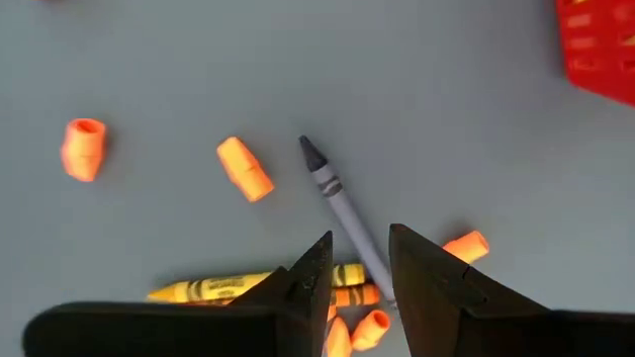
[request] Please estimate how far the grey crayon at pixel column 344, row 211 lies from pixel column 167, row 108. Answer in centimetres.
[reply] It comes to 7.9 cm.
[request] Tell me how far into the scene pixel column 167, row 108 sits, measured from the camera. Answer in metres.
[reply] Somewhere near 0.124 m.
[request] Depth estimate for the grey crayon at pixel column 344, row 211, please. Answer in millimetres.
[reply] I'd say 135 mm.
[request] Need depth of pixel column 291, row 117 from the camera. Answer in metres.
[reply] Roughly 0.126 m.
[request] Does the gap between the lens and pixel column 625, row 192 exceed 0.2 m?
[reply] no
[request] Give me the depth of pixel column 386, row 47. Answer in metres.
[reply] It's 0.120 m away.
